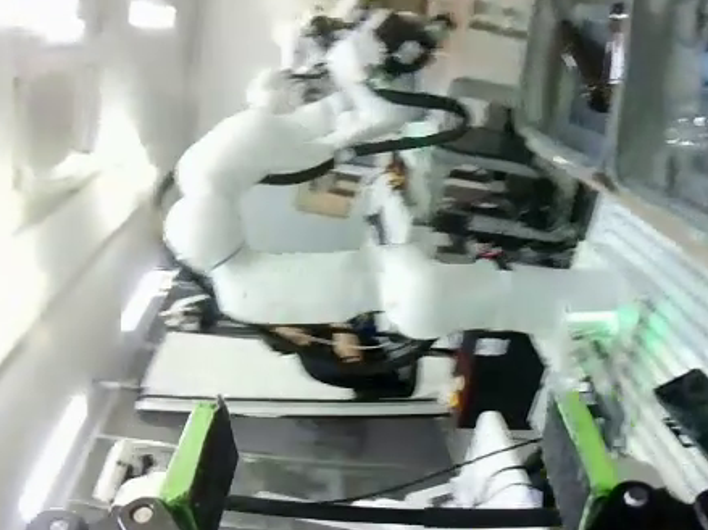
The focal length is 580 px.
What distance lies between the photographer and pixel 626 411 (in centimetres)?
82.0

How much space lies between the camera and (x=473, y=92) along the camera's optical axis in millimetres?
2443

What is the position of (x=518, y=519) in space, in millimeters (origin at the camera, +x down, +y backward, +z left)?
(278, -577, -177)

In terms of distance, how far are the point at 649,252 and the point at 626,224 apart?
0.083 m

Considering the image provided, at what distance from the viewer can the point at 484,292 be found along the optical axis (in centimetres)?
87.0

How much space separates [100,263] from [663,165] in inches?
142.84

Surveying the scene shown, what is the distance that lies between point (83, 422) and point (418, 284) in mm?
3195

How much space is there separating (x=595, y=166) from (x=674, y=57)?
0.165m

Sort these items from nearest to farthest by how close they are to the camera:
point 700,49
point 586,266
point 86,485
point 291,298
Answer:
point 700,49 → point 291,298 → point 586,266 → point 86,485

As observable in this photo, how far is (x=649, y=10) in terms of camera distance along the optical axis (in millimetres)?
481

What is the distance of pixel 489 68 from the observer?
2.452 meters

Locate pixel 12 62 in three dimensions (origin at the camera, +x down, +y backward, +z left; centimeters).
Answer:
(-90.4, -220.2, 154.4)

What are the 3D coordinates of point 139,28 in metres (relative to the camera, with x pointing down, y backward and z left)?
(-1.675, -3.728, 1.536)

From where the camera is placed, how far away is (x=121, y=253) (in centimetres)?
393.1

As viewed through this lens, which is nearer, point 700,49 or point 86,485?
point 700,49

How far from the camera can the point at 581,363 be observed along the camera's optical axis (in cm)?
88.3

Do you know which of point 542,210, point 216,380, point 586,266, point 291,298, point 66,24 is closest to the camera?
point 291,298

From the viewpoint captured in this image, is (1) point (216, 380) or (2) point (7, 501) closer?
(2) point (7, 501)

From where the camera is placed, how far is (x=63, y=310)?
3.060m

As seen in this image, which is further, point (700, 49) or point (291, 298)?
point (291, 298)

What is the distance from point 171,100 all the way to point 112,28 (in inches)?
58.75

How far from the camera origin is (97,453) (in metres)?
3.226

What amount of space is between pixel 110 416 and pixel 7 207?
5.453 ft
